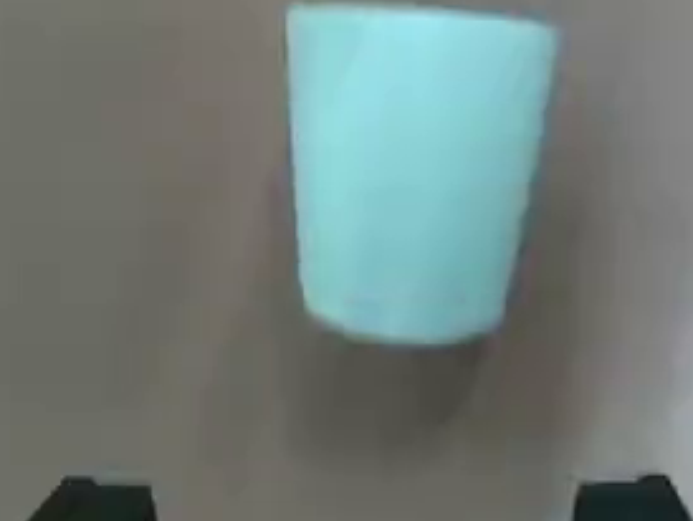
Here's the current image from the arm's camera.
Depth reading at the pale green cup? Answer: 24.0 cm.
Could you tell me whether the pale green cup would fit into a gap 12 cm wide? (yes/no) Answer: Yes.
